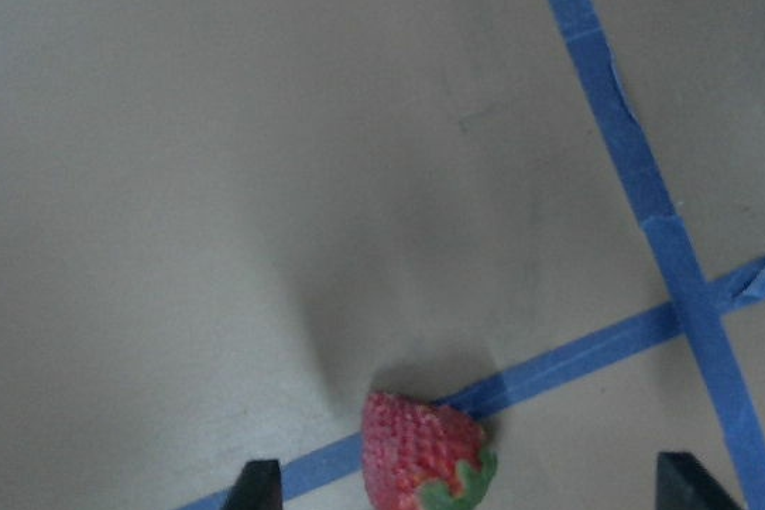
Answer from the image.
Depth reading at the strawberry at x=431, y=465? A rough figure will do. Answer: About 15 cm.
